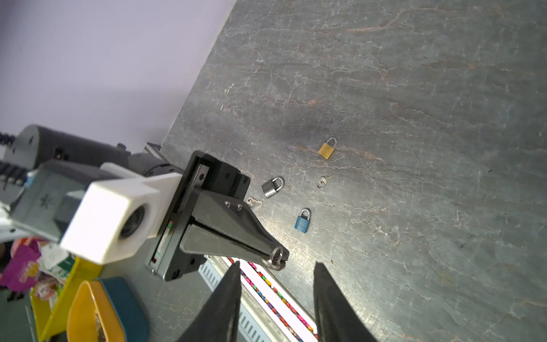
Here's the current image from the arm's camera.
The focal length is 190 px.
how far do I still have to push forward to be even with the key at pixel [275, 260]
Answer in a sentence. The key at pixel [275, 260] lies ahead of the gripper tips, along the gripper axis, by 3.7 cm.
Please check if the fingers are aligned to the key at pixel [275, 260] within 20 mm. nope
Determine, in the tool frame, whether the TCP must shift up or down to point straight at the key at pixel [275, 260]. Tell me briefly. It's down in the gripper's frame.
